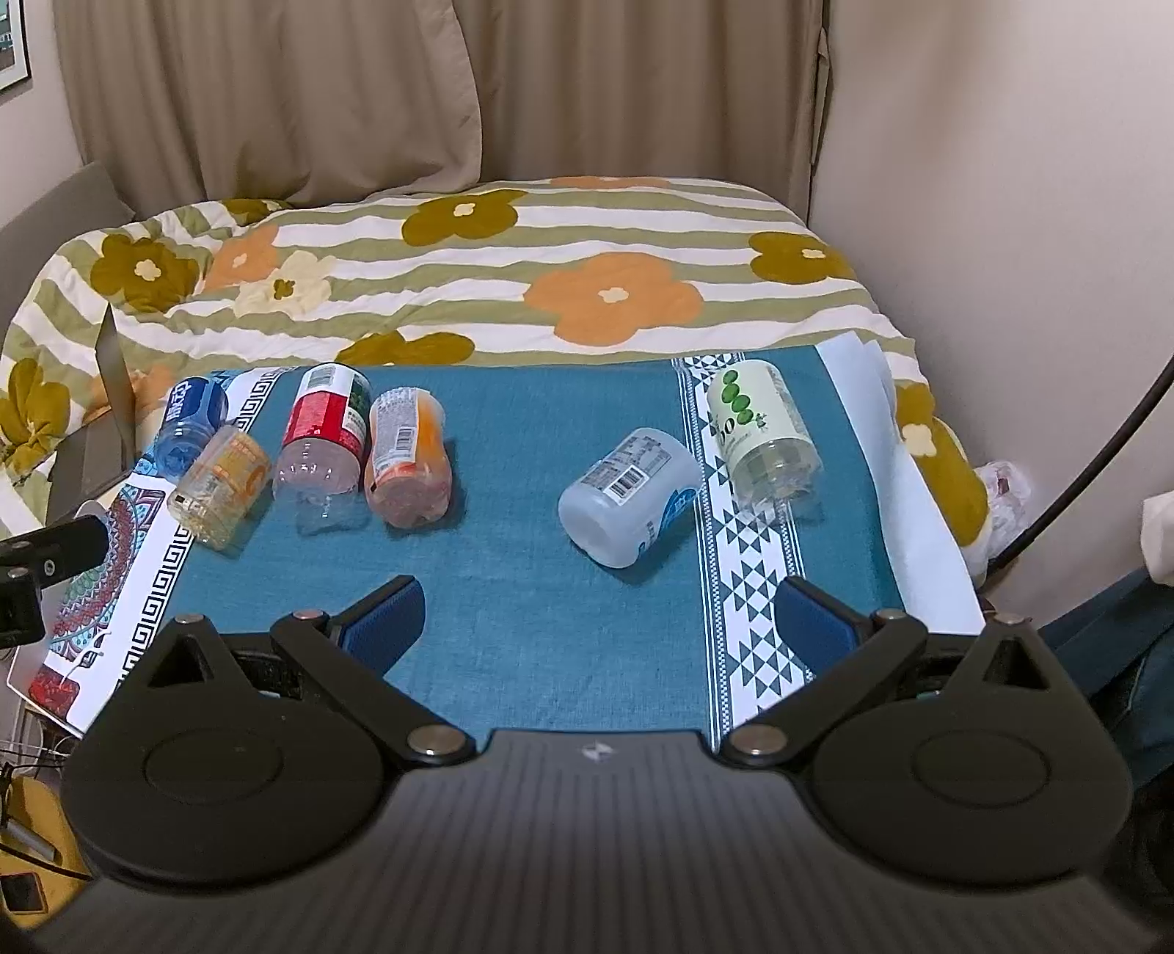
In this image, the depth of the green-dotted cup located at (764, 434) is roughly 335mm.
The actual length of the green-dotted cup located at (764, 434) is close to 113mm.
Going straight from the teal cloth located at (514, 610) to the white cup located at (629, 496) covers 99mm.
